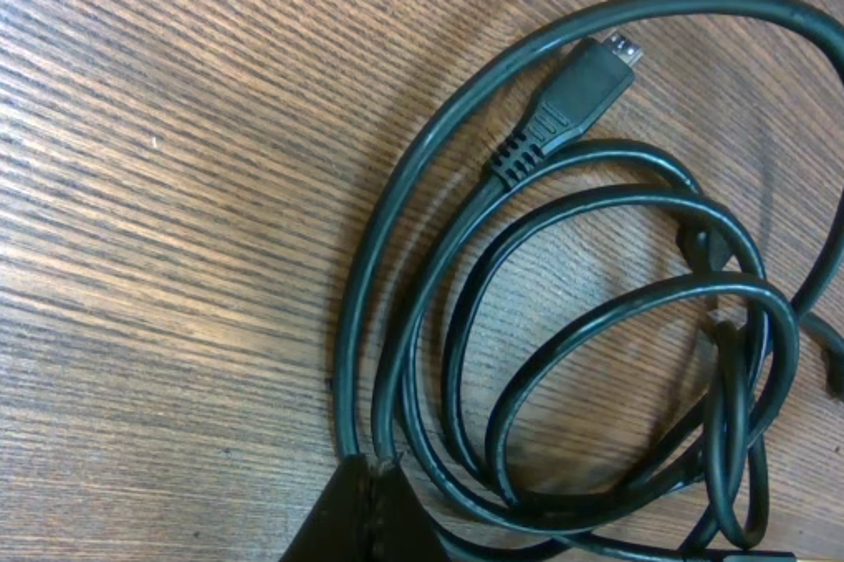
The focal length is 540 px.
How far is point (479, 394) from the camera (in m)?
0.157
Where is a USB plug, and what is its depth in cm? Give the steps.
Position in the image: (571, 100)
Endpoints: (500, 176), (627, 38)
Apparent span = √((627 - 500)² + (176 - 38)²) = 188 px
Actual span ≈ 4.2 cm
Distance from the camera = focal length × actual span / apparent span = 540 × 4.2 / 188 = 12.1 cm
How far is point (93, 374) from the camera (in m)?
0.113
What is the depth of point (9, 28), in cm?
8.9
